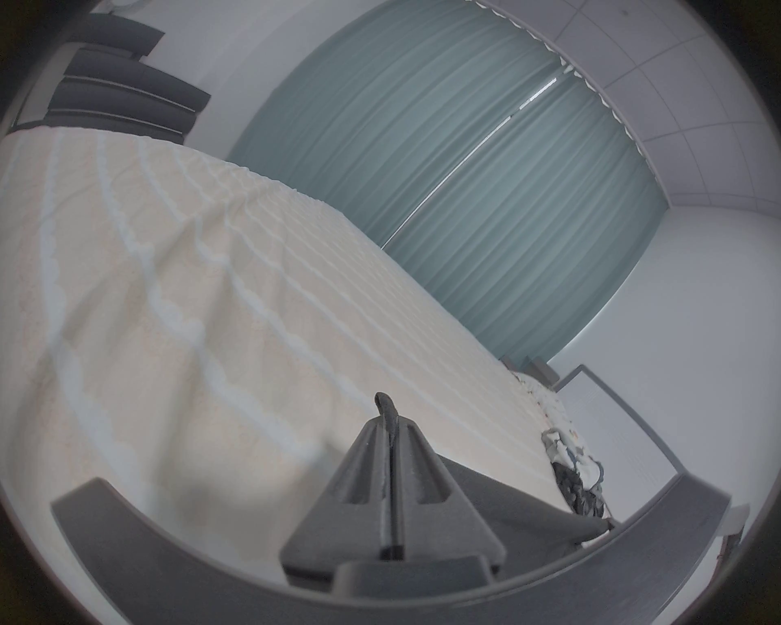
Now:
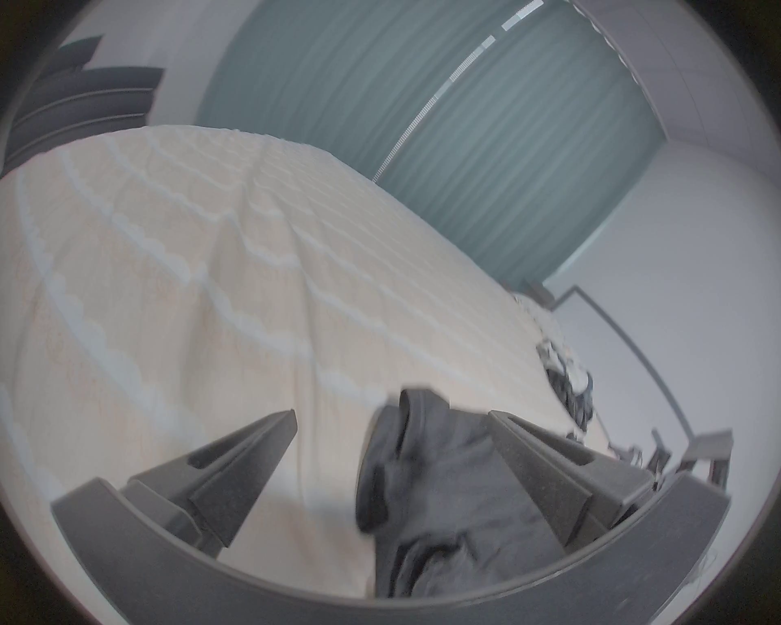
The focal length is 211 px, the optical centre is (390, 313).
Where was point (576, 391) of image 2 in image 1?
[586, 487]
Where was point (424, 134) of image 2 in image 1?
[437, 206]
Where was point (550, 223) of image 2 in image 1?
[557, 300]
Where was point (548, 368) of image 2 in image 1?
[555, 461]
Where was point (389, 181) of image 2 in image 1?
[397, 249]
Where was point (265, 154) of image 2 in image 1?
[264, 197]
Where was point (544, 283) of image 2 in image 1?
[549, 362]
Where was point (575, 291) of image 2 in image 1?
[581, 370]
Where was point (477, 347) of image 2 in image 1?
[473, 460]
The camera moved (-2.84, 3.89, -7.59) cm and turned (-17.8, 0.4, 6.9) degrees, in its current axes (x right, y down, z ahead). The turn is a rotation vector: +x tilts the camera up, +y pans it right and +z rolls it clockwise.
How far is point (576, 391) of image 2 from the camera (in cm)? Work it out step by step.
In image 1: (586, 487)
Lens distortion: too large to triangulate
Depth ≈ 54.8 cm
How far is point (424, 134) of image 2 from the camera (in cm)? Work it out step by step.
In image 1: (437, 206)
Lens distortion: too large to triangulate
Depth ≈ 108.3 cm
